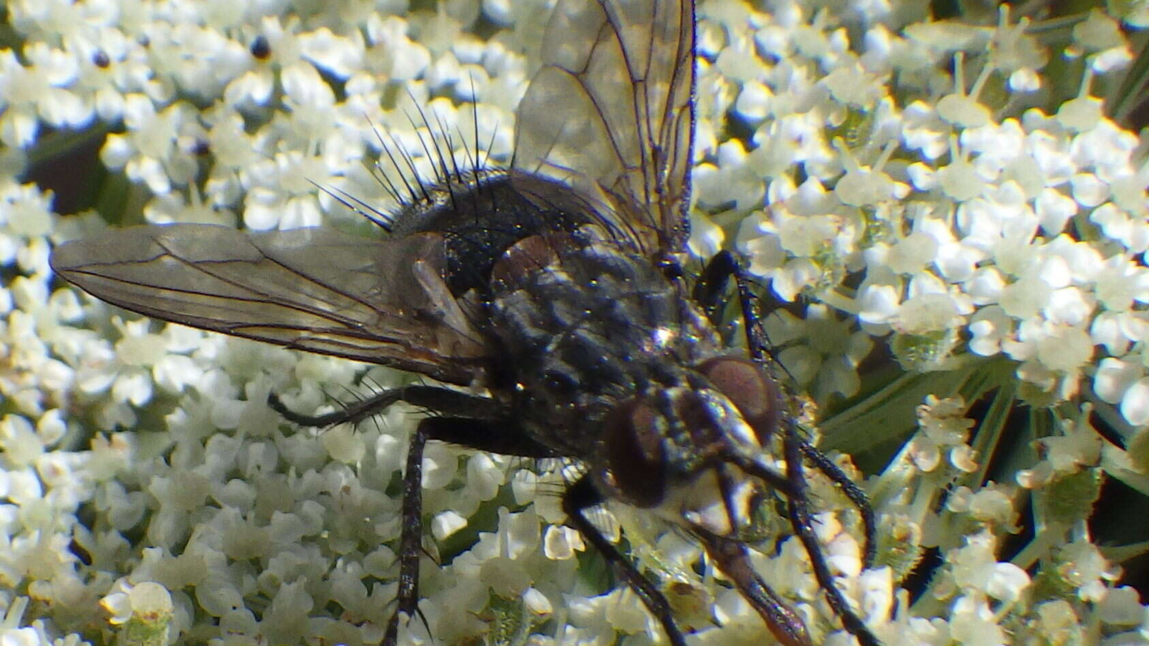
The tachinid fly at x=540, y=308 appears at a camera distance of 3.6 centimetres.
